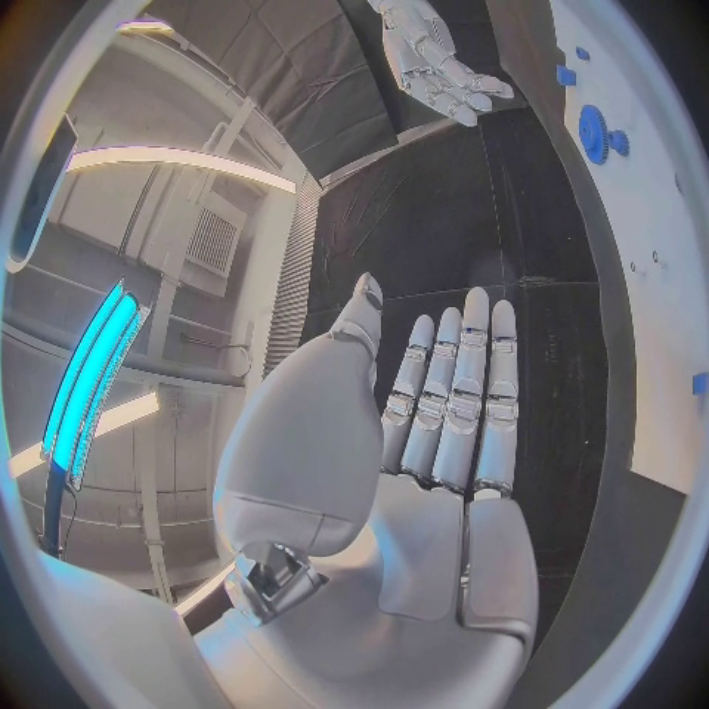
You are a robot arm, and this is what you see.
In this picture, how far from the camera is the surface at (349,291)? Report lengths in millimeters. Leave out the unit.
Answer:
980
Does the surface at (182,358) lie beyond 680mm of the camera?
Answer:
yes
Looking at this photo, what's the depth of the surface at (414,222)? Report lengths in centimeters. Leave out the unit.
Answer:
78
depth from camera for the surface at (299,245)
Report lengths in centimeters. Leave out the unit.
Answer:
141
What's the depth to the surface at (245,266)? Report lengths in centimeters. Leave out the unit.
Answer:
194
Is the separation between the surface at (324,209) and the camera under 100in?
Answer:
yes
